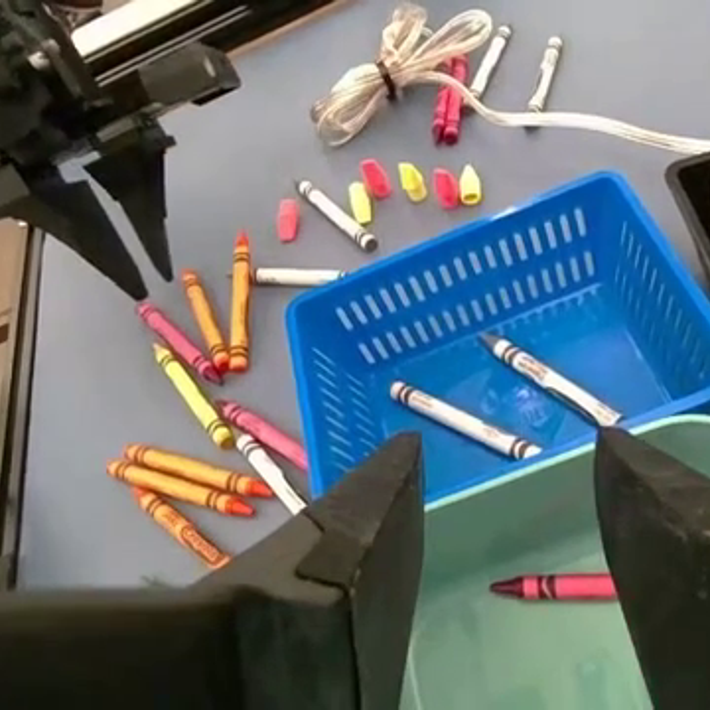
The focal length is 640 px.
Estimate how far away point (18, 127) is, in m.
0.273
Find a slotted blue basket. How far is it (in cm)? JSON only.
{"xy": [557, 275], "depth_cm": 29.4}
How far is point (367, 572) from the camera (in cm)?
6.2
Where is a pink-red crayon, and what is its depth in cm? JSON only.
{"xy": [565, 588], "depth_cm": 22.9}
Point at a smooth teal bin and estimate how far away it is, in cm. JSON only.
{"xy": [507, 653], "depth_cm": 22.9}
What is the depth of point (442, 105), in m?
0.397
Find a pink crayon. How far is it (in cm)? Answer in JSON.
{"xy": [152, 316], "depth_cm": 37.1}
